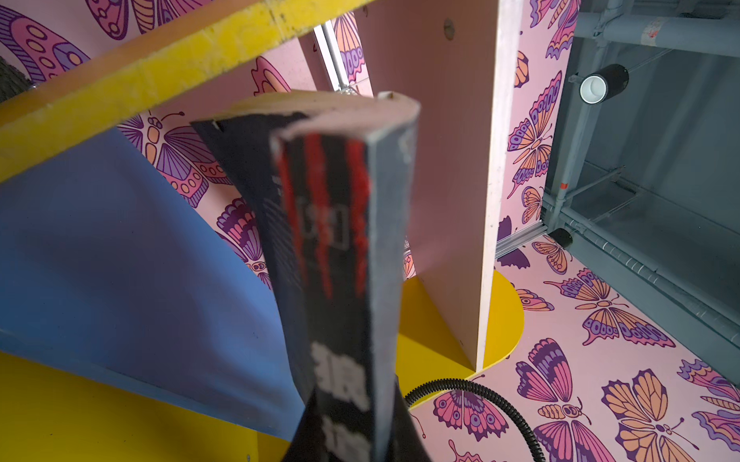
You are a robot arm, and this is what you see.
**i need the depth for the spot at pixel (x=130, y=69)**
79mm.

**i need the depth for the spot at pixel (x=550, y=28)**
581mm.

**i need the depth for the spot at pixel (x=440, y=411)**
708mm.

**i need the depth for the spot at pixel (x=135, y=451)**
268mm.

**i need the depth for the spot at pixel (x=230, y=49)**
85mm.

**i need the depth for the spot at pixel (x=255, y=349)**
319mm.

